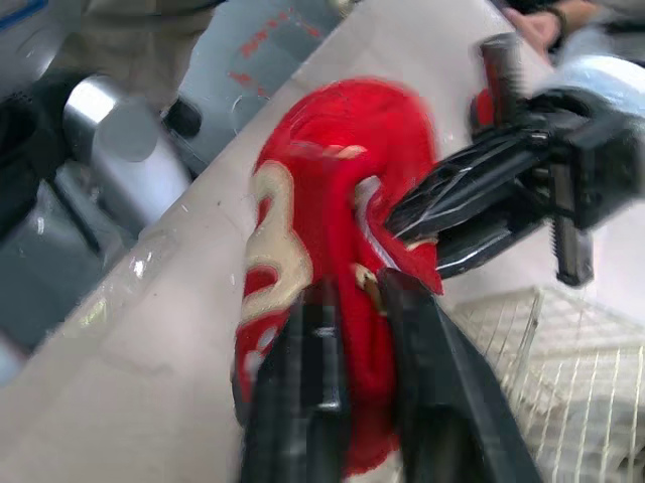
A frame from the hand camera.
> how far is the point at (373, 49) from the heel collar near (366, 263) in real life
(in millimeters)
341
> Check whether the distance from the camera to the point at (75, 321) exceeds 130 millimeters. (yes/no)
yes
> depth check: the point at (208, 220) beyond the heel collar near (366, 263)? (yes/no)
yes
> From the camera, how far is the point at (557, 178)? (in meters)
0.139
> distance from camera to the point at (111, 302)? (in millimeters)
219
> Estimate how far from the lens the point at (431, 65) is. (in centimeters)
40.8
